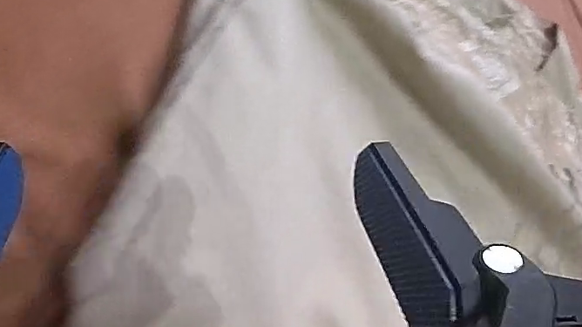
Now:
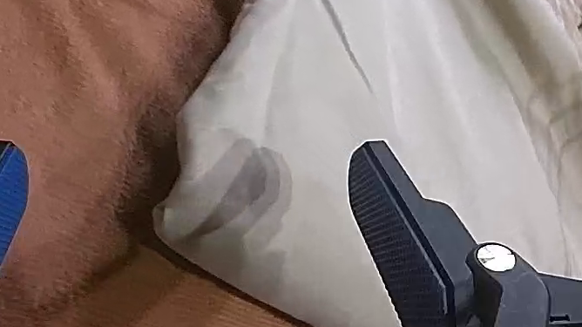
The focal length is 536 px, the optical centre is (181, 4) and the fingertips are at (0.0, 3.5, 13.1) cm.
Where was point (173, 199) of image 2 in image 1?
[82, 322]
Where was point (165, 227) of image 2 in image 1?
out of view
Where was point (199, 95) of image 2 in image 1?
[100, 228]
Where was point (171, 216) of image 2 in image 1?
out of view
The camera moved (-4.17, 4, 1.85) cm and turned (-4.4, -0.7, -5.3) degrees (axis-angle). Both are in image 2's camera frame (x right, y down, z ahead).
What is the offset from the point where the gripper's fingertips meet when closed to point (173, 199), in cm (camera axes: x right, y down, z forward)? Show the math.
In image 1: (82, 322)
Lens distortion: too large to triangulate
Estimated depth ~ 13.6 cm
Right of the camera ~ -0.2 cm
Down from the camera ~ 5.2 cm
From the fingertips = (right, down, depth) - fingertips = (-0.2, 5.2, 13.6) - (0.0, 3.5, 13.1) = (-0.2, 1.7, 0.5) cm
Between the fingers? maybe
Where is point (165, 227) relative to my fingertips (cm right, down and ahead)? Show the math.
In image 1: out of view, so can't triangulate
Estimated depth ~ 13.5 cm
Right of the camera ~ -0.4 cm
Down from the camera ~ 6.0 cm
From the fingertips = (right, down, depth) - fingertips = (-0.4, 6.0, 13.5) - (0.0, 3.5, 13.1) = (-0.4, 2.5, 0.4) cm
Between the fingers? no
